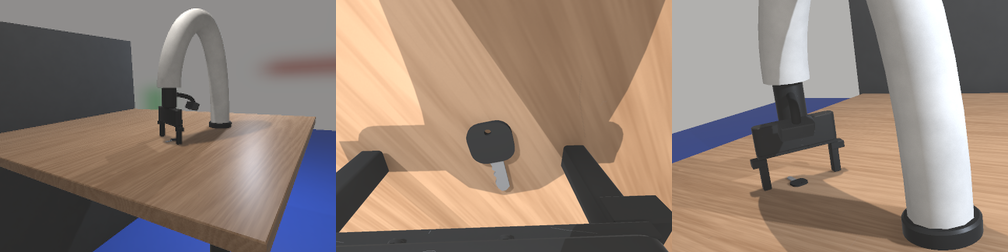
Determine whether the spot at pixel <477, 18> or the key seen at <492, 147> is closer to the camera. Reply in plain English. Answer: The nearer to the camera, of the spot at pixel <477, 18> and the key seen at <492, 147>, is the spot at pixel <477, 18>.
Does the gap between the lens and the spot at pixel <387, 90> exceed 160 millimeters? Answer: No.
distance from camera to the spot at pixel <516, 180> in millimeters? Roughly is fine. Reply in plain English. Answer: The camera is separated from the spot at pixel <516, 180> by 124 millimeters.
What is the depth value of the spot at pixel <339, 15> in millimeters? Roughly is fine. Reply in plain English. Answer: From the lens, the spot at pixel <339, 15> is about 79 millimeters away.
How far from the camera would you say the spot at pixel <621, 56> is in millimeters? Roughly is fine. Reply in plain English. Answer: In this image, the depth of the spot at pixel <621, 56> is roughly 89 millimeters.
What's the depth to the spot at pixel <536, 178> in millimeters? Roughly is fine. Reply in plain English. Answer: The photo places the spot at pixel <536, 178> at a depth of 123 millimeters.
